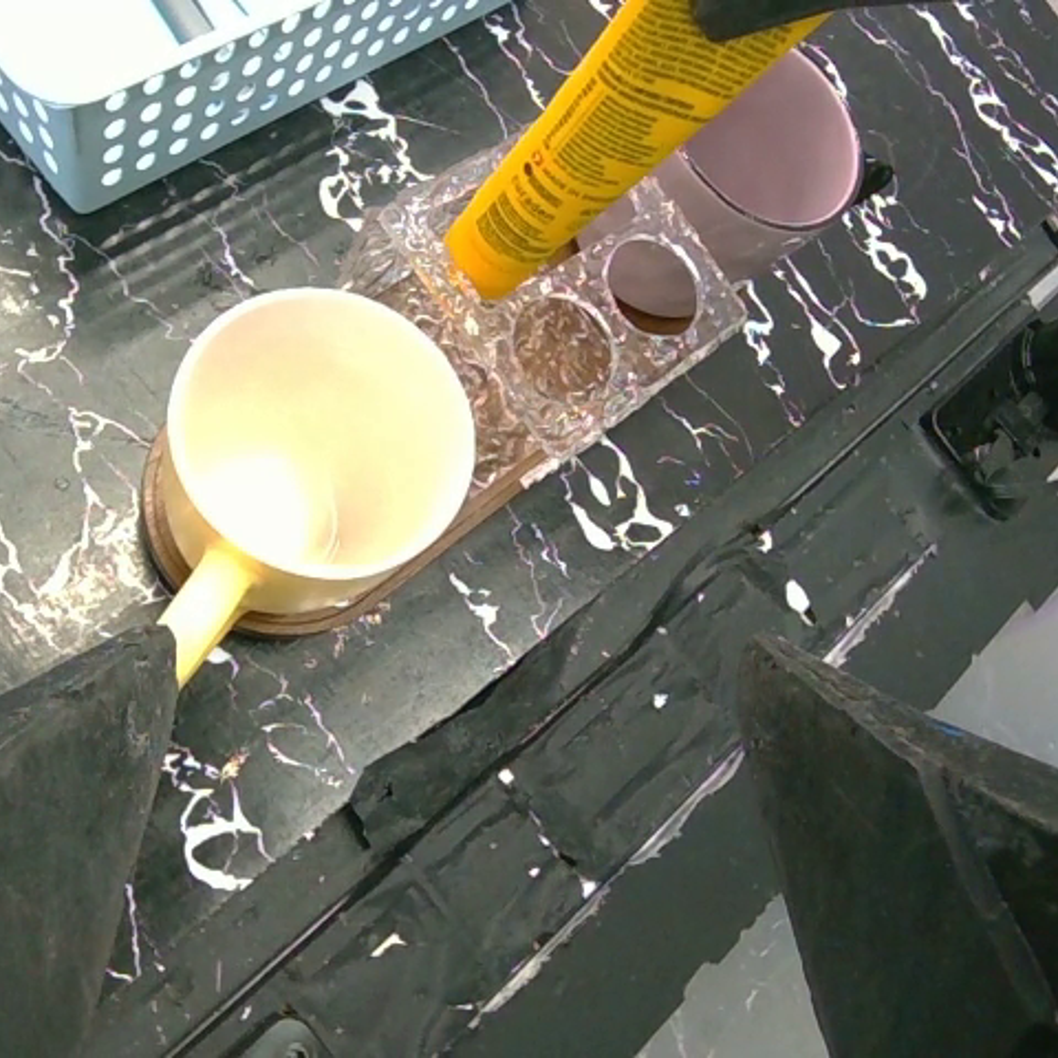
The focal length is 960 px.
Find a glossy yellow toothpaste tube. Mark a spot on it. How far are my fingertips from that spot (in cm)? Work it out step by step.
Where the fingertips would meet: at (452, 651), depth ~ 14.9 cm
Glossy yellow toothpaste tube: at (657, 78), depth ~ 21.6 cm
Ahead = object depth - fingertip depth = 21.6 - 14.9 = 6.7 cm
Right of the fingertips ~ 4.6 cm
Down from the fingertips ~ -12.3 cm
Straight-line distance = sqrt(ahead**2 + right**2 + down**2) = sqrt(6.7**2 + 4.6**2 + (-12.3)**2) = 14.7 cm
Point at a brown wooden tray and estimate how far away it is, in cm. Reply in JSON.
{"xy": [494, 497], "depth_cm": 36.6}
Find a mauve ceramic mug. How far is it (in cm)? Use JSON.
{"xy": [761, 177], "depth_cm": 40.7}
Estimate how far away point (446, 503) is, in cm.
25.5
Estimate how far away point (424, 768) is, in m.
0.366
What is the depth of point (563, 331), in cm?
30.9
